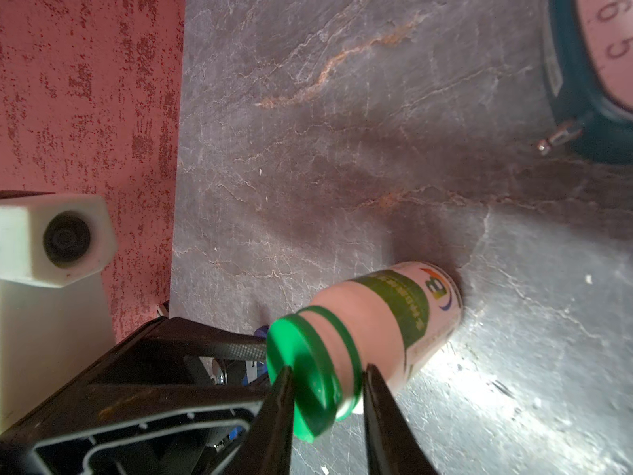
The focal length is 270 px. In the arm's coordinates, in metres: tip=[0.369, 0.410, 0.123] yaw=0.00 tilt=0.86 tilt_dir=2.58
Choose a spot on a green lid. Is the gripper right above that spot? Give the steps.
Green lid: pixel (296, 348)
Where the gripper would land: (322, 383)
Error right in the picture ≈ -0.003 m
Error up in the picture ≈ 0.014 m
Picture right, in the arm's axes = (cos(yaw), sin(yaw)) = (cos(0.00), sin(0.00)) = (1.000, 0.000)
Picture up, in the arm's axes = (-sin(yaw), cos(yaw)) = (0.000, 1.000)
Move = error right × picture right + error up × picture up = -0.003 × (1.000, 0.000) + 0.014 × (0.000, 1.000) = (-0.003, 0.014) m
New position = tip + move = (0.369, 0.410) + (-0.003, 0.014) = (0.366, 0.424) m
Distance to move = √((-0.003)² + 0.014²) = 0.014 m
Lined up (within 0.02 m)? 0.014 < 0.02, so yes
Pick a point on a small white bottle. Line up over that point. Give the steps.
Small white bottle: pixel (381, 319)
Where the gripper would land: (322, 383)
Error right in the picture ≈ 0.009 m
Error up in the picture ≈ 0.018 m
Picture right, in the arm's axes = (cos(yaw), sin(yaw)) = (cos(0.00), sin(0.00)) = (1.000, 0.000)
Picture up, in the arm's axes = (-sin(yaw), cos(yaw)) = (0.000, 1.000)
Move = error right × picture right + error up × picture up = 0.009 × (1.000, 0.000) + 0.018 × (0.000, 1.000) = (0.009, 0.018) m
New position = tip + move = (0.369, 0.410) + (0.009, 0.018) = (0.378, 0.428) m
Distance to move = √(0.009² + 0.018²) = 0.02012 m
Lined up already (within 0.02 m)? 0.02012 ≥ 0.02, so no
